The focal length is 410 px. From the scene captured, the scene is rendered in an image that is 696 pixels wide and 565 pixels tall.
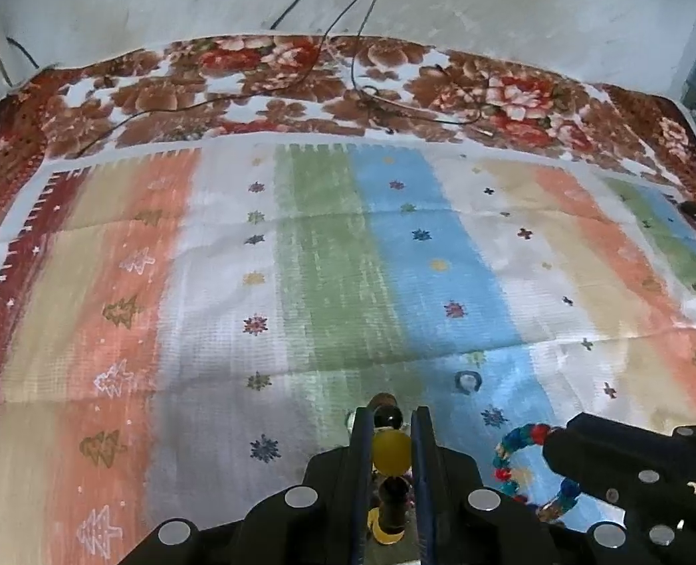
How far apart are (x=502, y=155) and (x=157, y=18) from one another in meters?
0.879

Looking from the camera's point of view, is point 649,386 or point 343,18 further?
point 343,18

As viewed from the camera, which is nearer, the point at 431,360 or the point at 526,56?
the point at 431,360

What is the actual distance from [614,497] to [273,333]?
29.8 centimetres

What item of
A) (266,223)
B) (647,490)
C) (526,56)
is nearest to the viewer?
(647,490)

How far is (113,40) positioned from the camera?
79.1 centimetres

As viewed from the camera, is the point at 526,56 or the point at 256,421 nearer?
the point at 256,421

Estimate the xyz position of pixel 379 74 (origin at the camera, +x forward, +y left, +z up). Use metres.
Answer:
(0.826, -0.060, 0.465)

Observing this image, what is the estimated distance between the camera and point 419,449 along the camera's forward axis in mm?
93

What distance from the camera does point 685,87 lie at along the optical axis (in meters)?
0.945

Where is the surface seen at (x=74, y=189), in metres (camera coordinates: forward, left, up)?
(0.493, 0.405, 0.145)

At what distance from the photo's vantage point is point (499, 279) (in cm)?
42.7

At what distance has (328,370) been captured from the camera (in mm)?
331

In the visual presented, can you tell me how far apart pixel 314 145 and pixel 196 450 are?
0.477 m

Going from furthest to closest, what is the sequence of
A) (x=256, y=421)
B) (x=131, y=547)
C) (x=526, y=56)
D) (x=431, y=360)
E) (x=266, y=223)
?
(x=526, y=56) → (x=266, y=223) → (x=431, y=360) → (x=256, y=421) → (x=131, y=547)

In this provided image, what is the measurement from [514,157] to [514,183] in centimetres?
11.1

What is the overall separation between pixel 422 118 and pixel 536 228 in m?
0.358

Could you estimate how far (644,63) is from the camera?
2.979 feet

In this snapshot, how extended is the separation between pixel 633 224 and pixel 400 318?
0.509m

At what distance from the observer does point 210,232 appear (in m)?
0.443

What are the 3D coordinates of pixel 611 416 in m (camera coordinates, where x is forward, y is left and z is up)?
(0.314, -0.248, -0.124)

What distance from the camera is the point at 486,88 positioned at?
32.39 inches

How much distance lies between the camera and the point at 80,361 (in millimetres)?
307
